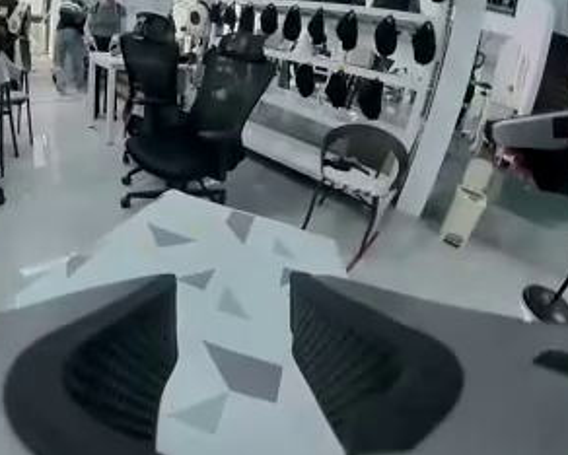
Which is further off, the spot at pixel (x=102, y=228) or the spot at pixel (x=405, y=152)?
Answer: spot at pixel (x=405, y=152)
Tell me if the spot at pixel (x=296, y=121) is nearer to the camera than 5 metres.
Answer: yes
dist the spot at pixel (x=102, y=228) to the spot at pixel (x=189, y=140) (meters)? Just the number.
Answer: 0.70
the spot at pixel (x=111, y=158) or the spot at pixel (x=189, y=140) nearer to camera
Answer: spot at pixel (x=189, y=140)
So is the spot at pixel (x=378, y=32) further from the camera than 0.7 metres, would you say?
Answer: yes
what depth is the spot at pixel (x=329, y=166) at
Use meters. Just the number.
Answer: 1.83
